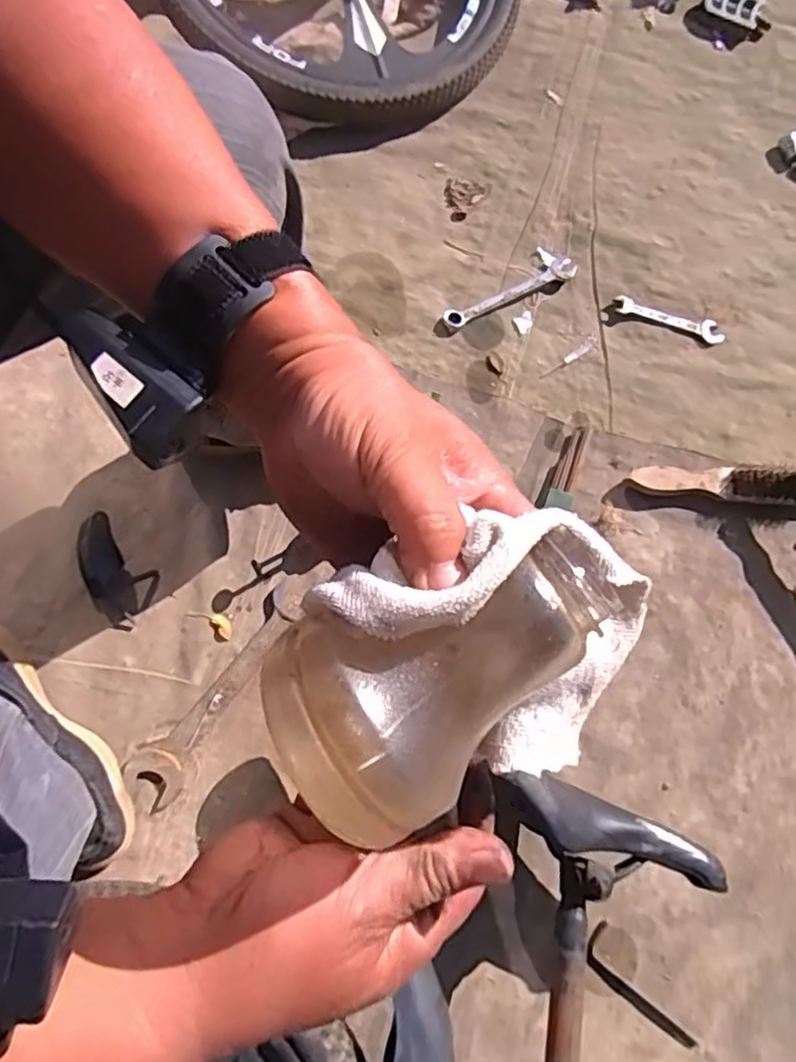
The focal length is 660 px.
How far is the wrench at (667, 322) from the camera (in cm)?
91.3
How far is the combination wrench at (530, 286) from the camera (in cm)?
90.0
